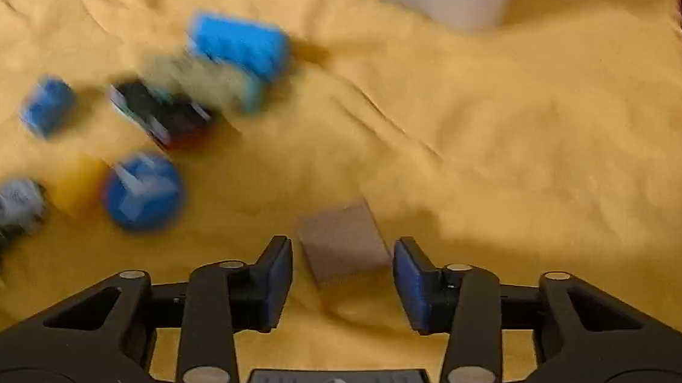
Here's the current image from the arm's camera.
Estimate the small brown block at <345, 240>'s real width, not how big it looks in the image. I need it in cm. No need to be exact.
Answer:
3 centimeters
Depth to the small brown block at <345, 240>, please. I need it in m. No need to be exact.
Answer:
0.17 meters
